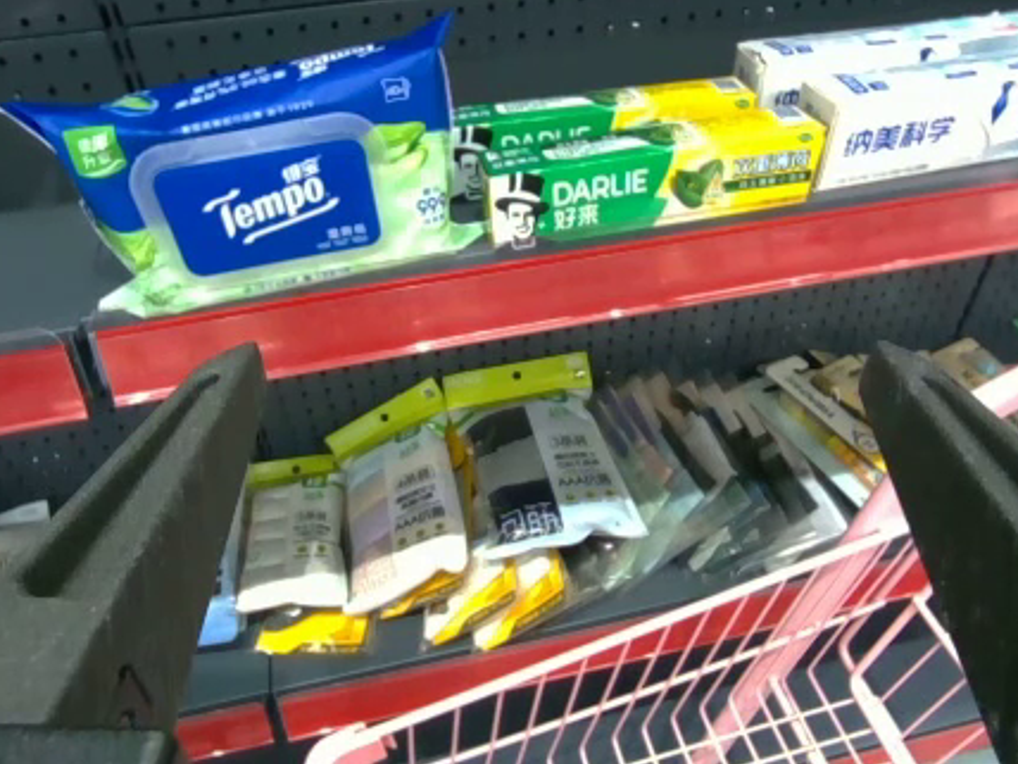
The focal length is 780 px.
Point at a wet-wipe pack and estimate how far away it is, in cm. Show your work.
Position in the image: (260, 174)
Opposite edges: (86, 208), (448, 136)
Size in the image = sqrt((448 - 86)^2 + (208 - 136)^2) = 369 px
True size: about 17.3 cm
Depth = focal length * true size / size in the image = 780 * 17.3 / 369 = 36.6 cm
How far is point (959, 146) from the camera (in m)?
0.487
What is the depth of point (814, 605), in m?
0.765
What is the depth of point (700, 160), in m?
0.439
